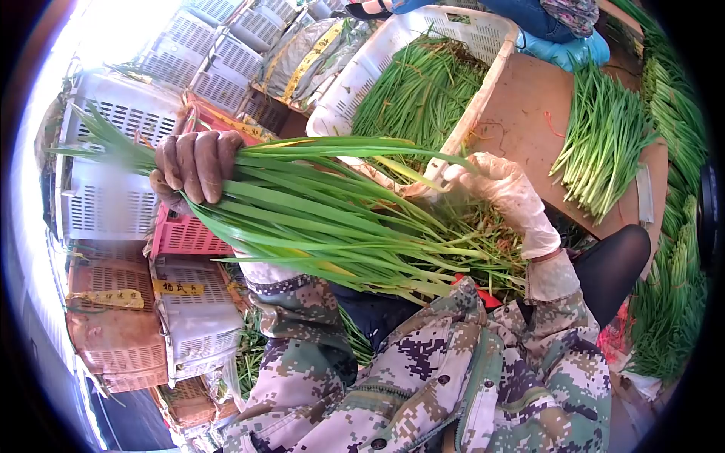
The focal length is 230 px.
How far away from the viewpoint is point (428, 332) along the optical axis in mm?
307

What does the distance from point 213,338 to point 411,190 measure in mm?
798

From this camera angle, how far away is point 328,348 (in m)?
0.294

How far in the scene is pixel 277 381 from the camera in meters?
0.200

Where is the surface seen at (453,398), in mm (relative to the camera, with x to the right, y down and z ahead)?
(95, 187, 175)

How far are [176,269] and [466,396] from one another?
98.0 centimetres

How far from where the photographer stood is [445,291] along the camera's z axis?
29.6 cm

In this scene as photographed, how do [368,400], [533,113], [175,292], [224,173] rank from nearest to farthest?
[224,173] → [368,400] → [533,113] → [175,292]

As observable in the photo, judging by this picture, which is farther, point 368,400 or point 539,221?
point 539,221

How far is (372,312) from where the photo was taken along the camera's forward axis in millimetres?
420

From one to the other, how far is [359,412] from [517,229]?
0.283 metres

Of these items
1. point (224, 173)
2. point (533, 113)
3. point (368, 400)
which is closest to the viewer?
point (224, 173)

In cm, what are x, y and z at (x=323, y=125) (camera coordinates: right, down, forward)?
(-13.3, -31.6, 72.6)

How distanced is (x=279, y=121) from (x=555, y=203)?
4.936 feet

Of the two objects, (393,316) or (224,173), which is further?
(393,316)

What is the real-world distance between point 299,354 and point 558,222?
70.2 cm

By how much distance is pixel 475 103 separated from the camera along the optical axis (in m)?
0.430

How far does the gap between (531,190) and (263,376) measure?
0.393 m

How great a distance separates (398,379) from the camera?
21.8 cm

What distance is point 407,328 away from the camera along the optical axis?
39.8 centimetres

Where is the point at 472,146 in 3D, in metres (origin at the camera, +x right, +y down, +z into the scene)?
(0.265, -0.178, 0.497)

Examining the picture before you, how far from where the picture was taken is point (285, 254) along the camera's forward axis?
20.1 cm

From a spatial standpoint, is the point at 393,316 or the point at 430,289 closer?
the point at 430,289
